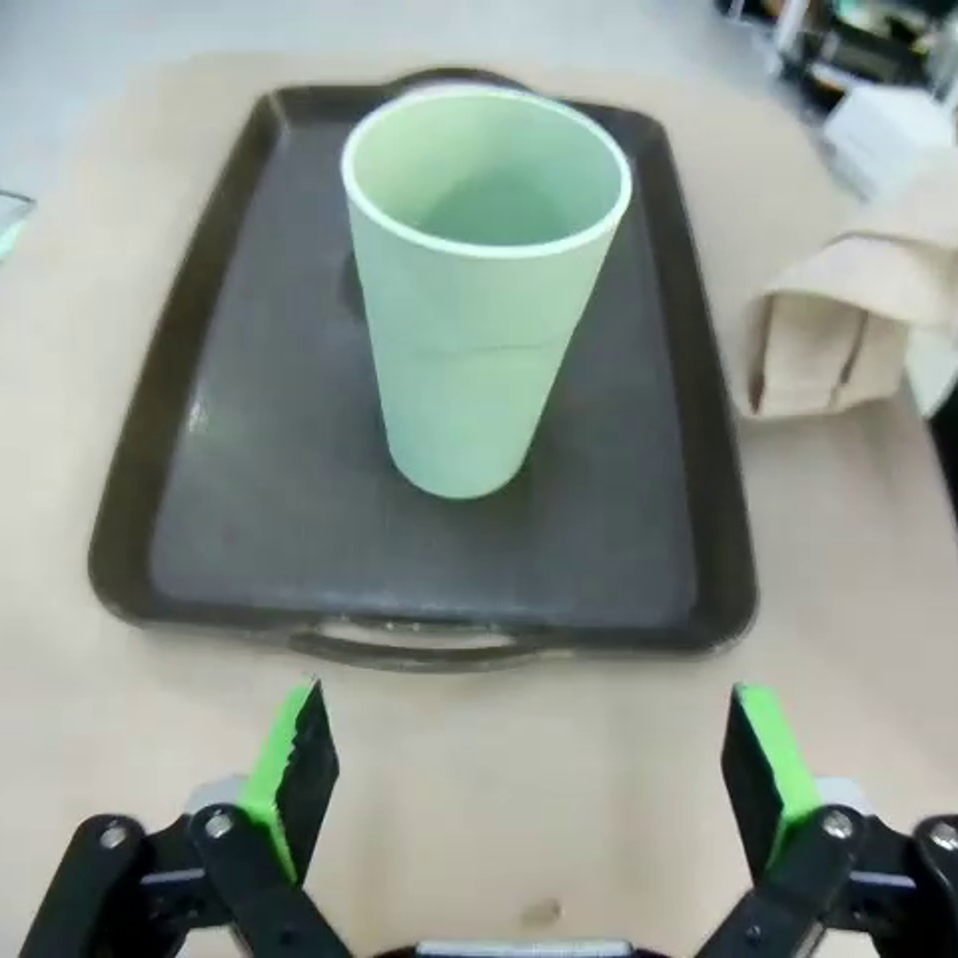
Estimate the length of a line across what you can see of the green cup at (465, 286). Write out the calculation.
True size ≈ 7.6 cm
Edges: (352, 240), (574, 330)
Size in pixels = √((574 − 352)² + (330 − 240)²) = 240 px
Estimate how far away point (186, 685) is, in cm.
27.1
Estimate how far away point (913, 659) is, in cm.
30.8
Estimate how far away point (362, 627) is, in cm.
28.9
